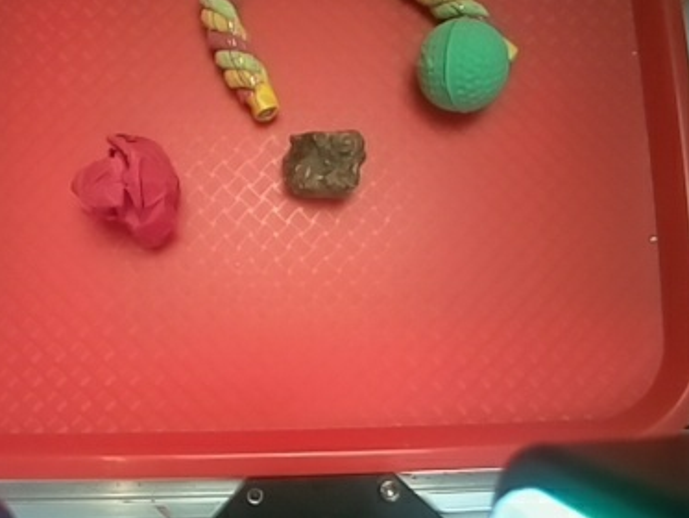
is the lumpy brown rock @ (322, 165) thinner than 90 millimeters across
Yes.
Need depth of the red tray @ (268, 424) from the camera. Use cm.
Estimated at 28.2 centimeters.
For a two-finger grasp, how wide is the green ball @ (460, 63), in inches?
I'd say 1.6 inches.
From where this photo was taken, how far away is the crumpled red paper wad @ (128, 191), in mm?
256 millimeters or so.
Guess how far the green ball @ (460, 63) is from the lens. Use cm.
26.3 centimeters, roughly.
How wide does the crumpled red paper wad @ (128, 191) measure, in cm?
Looks like 4.0 centimeters.
